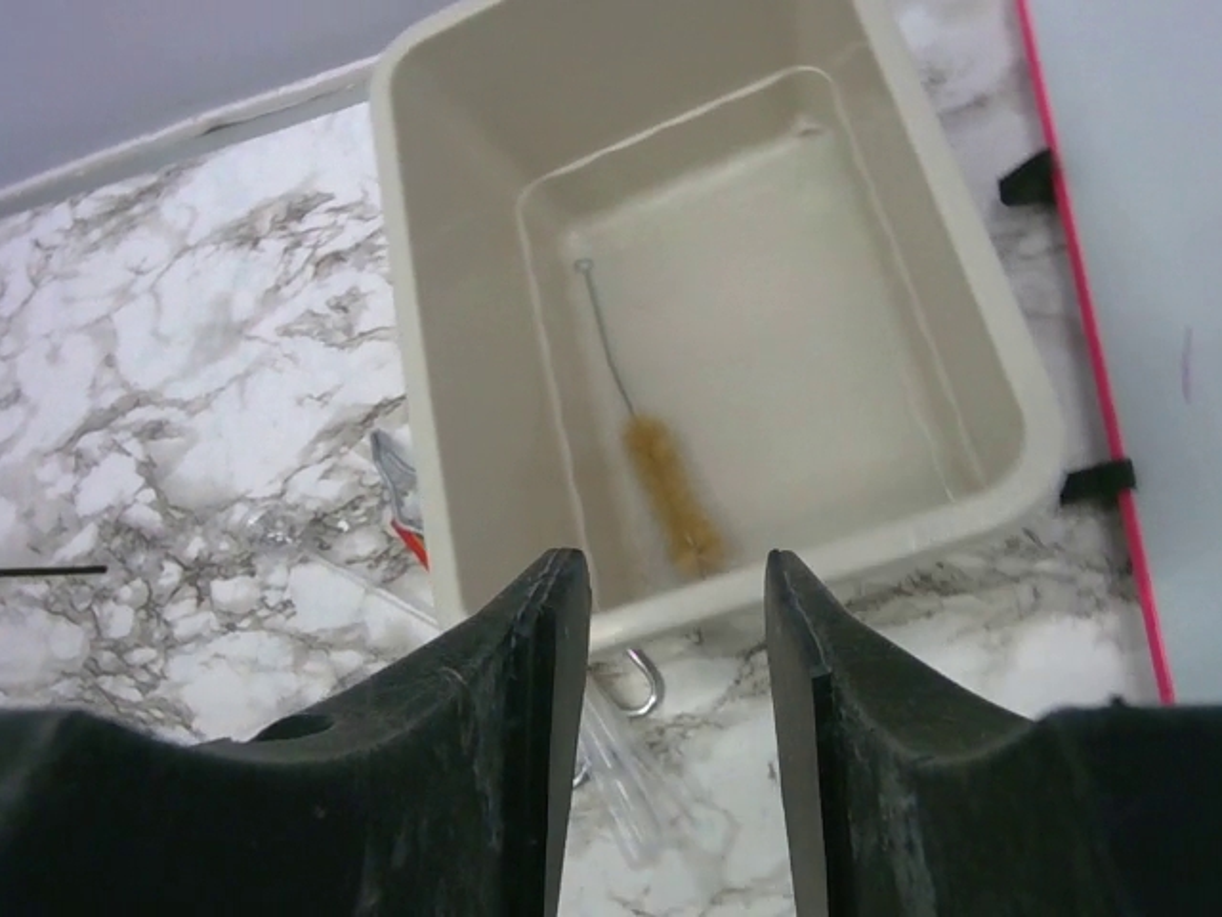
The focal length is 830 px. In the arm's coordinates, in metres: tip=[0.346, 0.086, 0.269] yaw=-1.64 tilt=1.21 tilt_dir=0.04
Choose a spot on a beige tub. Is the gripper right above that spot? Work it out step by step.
Beige tub: at (695, 142)
Going straight down, the gripper lands at: (866, 672)
Error right in the picture ≈ -0.066 m
Error up in the picture ≈ 0.280 m
Picture right, in the arm's axes = (cos(yaw), sin(yaw)) = (cos(-1.64), sin(-1.64)) = (-0.069, -0.998)
Picture up, in the arm's axes = (-sin(yaw), cos(yaw)) = (0.998, -0.069)
Move = error right * picture right + error up * picture up = -0.066 * (-0.069, -0.998) + 0.280 * (0.998, -0.069) = (0.284, 0.047) m
Goal = tip + move = (0.346, 0.086) + (0.284, 0.047) = (0.630, 0.133) m
Distance to move = sqrt(0.284^2 + 0.047^2) = 0.288 m
Lined up (within 0.02 m)? 0.288 >= 0.02, so no
